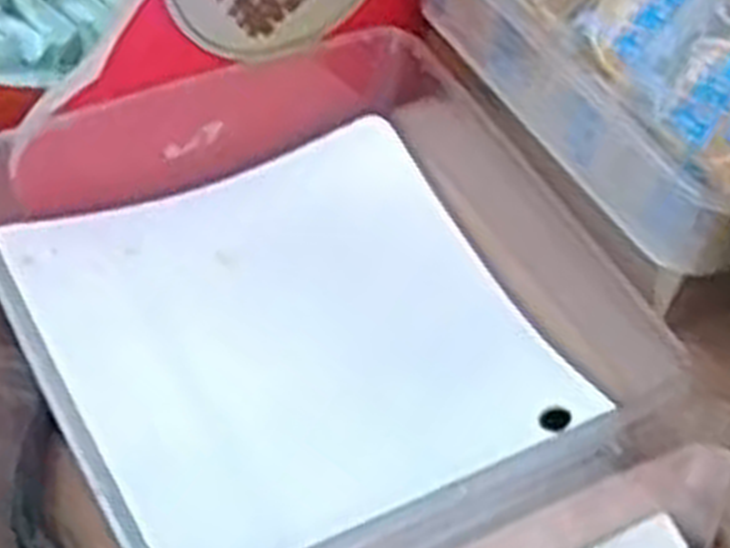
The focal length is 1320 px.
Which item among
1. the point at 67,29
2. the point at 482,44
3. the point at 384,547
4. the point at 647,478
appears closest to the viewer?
the point at 384,547

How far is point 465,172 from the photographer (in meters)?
0.818

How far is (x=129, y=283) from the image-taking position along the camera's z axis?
0.784m

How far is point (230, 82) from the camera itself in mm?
797

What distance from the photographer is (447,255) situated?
85.5cm

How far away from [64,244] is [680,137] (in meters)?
0.361

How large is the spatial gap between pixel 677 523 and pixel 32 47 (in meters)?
0.475

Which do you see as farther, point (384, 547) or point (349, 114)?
point (349, 114)

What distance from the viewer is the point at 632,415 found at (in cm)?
67.9

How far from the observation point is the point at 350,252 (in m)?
0.851

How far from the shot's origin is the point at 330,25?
2.704 feet

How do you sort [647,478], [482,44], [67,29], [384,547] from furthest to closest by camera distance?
[67,29]
[482,44]
[647,478]
[384,547]

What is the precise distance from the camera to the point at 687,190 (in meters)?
0.649

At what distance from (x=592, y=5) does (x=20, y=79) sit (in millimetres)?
351

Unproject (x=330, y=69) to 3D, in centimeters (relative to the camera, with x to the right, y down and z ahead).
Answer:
(-2.1, -12.8, 82.3)

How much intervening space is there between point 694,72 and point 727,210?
68mm

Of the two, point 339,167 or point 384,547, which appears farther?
point 339,167

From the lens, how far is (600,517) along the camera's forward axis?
68.6 cm

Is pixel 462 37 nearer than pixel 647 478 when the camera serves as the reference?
No

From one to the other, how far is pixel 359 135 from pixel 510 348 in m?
0.167

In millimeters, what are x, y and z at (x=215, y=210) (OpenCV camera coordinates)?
(-95, -40, 833)

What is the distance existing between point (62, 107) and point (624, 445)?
364 mm

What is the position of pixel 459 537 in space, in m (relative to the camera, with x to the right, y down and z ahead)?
(0.045, 0.126, 0.640)
